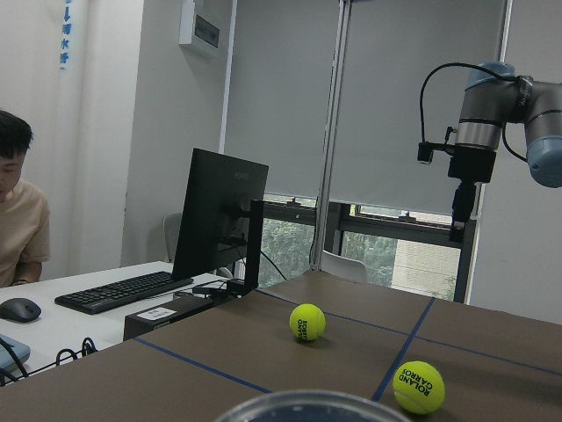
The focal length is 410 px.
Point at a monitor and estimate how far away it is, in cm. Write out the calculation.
Position in the image: (223, 206)
Edges: (216, 268), (234, 158)
Apparent span = sqrt((234 - 216)**2 + (268 - 158)**2) = 111 px
Physical span ~ 31.2 cm
Distance = focal length * physical span / apparent span = 410 * 31.2 / 111 = 115.2 cm
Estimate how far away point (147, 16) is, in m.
2.145
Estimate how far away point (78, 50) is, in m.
2.177
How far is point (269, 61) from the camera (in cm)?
276.7
